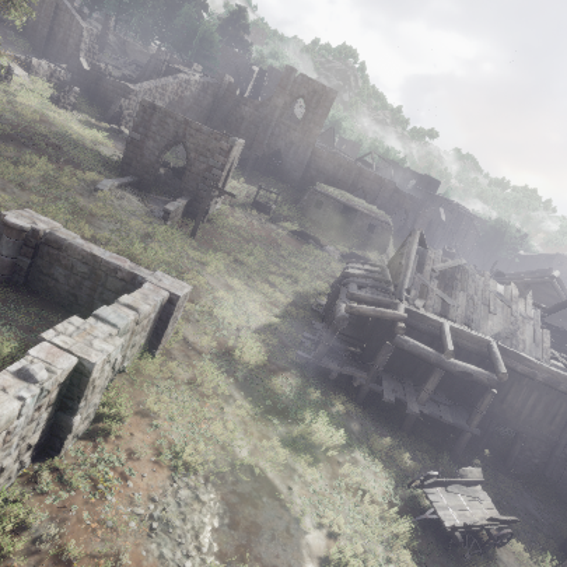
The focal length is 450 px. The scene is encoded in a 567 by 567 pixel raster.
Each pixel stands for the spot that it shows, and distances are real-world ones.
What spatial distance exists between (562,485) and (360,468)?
12.2m

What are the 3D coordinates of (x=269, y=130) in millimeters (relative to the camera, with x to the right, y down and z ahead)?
(-1304, -16136, 47439)

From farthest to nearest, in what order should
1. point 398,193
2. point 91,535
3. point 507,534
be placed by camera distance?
point 398,193
point 507,534
point 91,535

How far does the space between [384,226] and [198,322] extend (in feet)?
93.1

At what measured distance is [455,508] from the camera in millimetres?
13743

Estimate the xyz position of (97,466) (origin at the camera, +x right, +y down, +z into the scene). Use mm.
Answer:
(-4036, 4023, 10292)

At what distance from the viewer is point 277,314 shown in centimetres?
2280

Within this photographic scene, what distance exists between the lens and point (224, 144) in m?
28.4

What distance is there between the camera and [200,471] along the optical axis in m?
11.7

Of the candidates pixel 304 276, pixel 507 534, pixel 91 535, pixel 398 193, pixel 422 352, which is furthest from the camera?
pixel 398 193

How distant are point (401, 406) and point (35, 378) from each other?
15.0 m

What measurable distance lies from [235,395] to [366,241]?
96.7ft

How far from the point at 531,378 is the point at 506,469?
14.7ft

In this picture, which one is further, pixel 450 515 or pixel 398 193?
pixel 398 193

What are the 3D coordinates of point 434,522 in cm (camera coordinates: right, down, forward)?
(474, 744, 1365)

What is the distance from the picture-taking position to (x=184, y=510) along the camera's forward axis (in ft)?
34.7

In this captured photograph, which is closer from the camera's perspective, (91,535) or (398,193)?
(91,535)

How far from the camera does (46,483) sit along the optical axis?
965cm

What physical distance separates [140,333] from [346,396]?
8.86 meters

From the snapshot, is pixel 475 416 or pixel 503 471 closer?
pixel 475 416

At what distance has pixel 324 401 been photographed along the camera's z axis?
1662cm

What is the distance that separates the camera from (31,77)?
37330 mm

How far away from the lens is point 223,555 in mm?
10034
